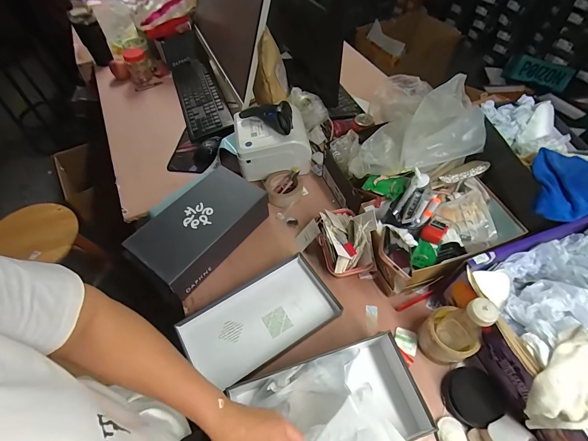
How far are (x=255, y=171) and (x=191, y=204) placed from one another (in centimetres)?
21.0

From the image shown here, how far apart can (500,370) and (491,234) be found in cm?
28.2

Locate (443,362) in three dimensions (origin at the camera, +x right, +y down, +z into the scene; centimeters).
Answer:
(27.8, 26.4, 57.0)

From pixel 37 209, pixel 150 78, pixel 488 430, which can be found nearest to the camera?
pixel 488 430

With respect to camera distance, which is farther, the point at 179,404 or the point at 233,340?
the point at 233,340

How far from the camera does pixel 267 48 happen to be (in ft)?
2.685

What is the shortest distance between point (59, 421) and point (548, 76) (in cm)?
274.3

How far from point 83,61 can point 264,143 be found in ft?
2.944

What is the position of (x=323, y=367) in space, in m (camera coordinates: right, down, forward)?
(0.050, 0.248, 0.517)

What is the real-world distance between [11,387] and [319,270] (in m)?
0.570

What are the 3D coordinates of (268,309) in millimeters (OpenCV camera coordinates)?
(-53, 190, 655)

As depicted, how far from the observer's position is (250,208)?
2.327ft

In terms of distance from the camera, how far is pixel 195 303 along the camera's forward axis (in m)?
0.675

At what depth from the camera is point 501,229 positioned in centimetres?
67.9

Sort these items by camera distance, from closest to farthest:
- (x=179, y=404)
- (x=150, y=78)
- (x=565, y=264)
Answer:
(x=179, y=404)
(x=565, y=264)
(x=150, y=78)

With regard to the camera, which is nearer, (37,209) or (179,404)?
(179,404)

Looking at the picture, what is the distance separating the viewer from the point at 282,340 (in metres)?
0.622

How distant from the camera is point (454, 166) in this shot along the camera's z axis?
72.2cm

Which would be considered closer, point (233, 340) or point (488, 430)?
point (488, 430)

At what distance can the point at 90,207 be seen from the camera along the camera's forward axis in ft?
4.154

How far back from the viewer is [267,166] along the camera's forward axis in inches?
32.50

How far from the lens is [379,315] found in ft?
2.137

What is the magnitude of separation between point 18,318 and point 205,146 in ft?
2.405
